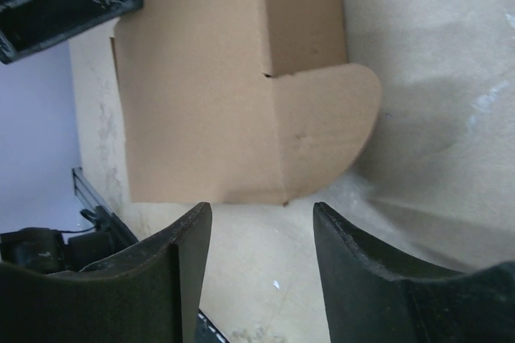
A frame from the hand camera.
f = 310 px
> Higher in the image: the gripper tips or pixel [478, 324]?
the gripper tips
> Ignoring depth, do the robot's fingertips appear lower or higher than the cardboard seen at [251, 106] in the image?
lower
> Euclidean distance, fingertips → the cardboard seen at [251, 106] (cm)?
approx 4.8 cm
